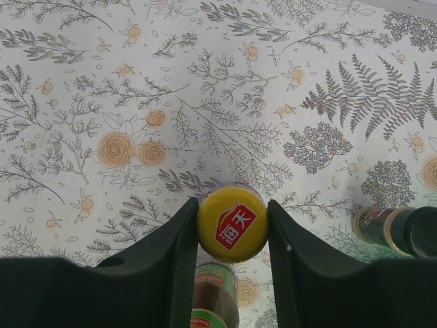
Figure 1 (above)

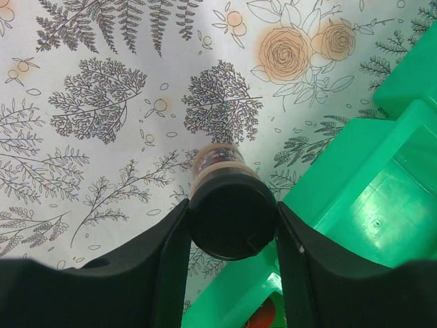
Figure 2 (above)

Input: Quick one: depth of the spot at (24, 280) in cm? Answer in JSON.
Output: {"answer_cm": 3.6}
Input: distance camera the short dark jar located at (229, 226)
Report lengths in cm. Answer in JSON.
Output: {"answer_cm": 12.6}
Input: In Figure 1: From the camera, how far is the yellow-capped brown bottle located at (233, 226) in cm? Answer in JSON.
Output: {"answer_cm": 12.6}
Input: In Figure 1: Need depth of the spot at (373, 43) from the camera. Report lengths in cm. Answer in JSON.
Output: {"answer_cm": 33.0}
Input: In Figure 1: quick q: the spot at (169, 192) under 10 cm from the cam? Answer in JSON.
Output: {"answer": false}
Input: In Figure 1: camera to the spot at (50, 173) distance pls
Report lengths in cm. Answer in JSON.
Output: {"answer_cm": 33.1}
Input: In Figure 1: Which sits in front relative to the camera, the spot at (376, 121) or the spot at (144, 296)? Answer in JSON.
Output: {"answer": "spot at (144, 296)"}
